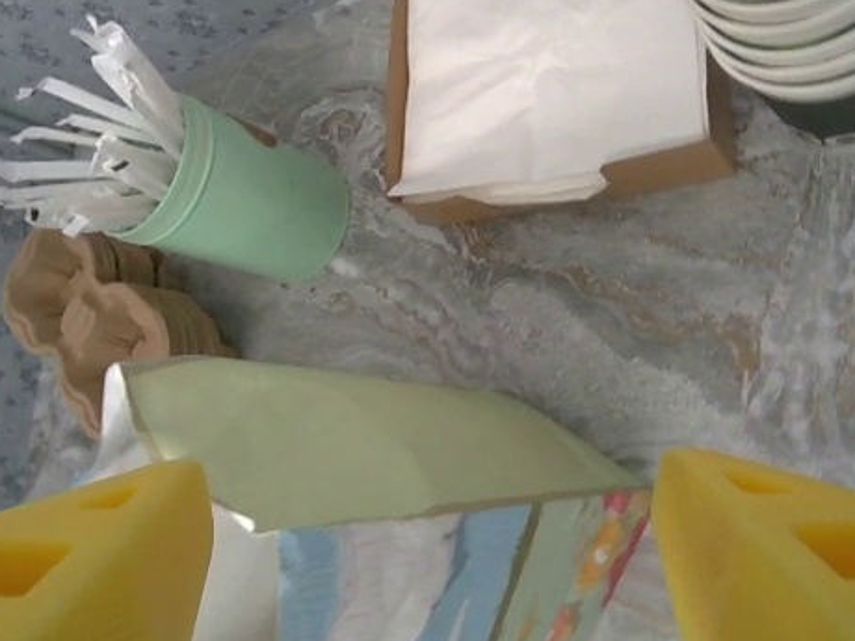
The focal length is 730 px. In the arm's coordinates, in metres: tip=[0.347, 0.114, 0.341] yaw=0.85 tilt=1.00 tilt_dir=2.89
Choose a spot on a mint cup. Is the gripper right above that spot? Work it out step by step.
Mint cup: pixel (257, 205)
Going straight down, the gripper lands at: (837, 506)
Error right in the picture ≈ -0.304 m
Error up in the picture ≈ 0.205 m
Picture right, in the arm's axes = (cos(yaw), sin(yaw)) = (cos(0.85), sin(0.85)) = (0.660, 0.751)
Picture up, in the arm's axes = (-sin(yaw), cos(yaw)) = (-0.751, 0.660)
Move = error right × picture right + error up × picture up = -0.304 × (0.660, 0.751) + 0.205 × (-0.751, 0.660) = (-0.355, -0.093) m
New position = tip + move = (0.347, 0.114) + (-0.355, -0.093) = (-0.008, 0.021) m
Length of the move = √((-0.355)² + (-0.093)²) = 0.367 m
Lined up (within 0.02 m)? 0.367 ≥ 0.02, so no
